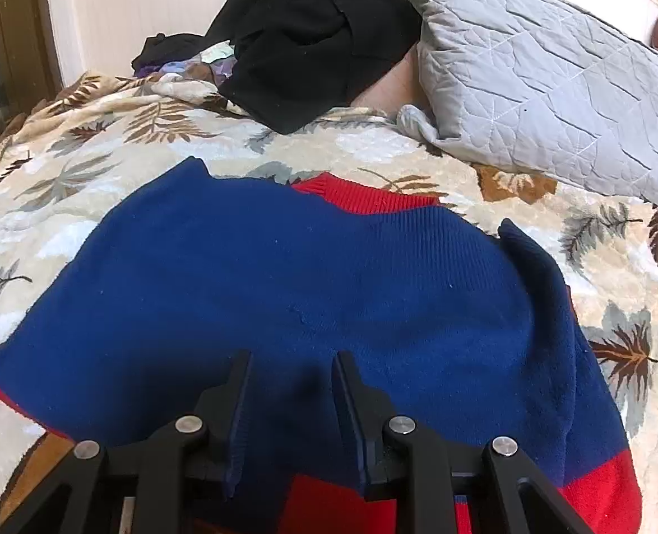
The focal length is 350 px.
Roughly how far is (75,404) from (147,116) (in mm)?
459

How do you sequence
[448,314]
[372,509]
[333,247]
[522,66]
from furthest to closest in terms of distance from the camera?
[522,66] → [333,247] → [448,314] → [372,509]

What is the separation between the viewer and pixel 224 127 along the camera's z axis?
0.435 meters

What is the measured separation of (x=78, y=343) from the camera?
0.497 ft

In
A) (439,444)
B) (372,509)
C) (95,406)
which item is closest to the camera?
(439,444)

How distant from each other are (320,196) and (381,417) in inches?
9.21

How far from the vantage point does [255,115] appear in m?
0.454

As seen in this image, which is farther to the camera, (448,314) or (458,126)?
(458,126)

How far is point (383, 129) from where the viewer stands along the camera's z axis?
1.528ft

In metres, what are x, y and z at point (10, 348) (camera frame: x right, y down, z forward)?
(-0.196, 0.052, 0.141)

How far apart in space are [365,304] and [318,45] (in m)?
0.432

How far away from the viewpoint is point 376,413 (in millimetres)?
84

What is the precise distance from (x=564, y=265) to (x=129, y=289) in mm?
373

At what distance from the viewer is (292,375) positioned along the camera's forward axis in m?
0.150

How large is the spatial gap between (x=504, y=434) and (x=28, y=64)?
54.11 inches

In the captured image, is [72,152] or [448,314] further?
[72,152]

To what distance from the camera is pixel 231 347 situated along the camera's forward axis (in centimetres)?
16.1

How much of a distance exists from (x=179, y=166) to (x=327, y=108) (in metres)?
0.281

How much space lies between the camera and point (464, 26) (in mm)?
363

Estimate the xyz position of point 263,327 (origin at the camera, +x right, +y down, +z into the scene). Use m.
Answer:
(-0.034, 0.031, 0.174)

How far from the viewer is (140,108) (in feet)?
1.497

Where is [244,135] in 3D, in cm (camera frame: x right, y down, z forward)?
(-10.8, -17.5, 42.2)
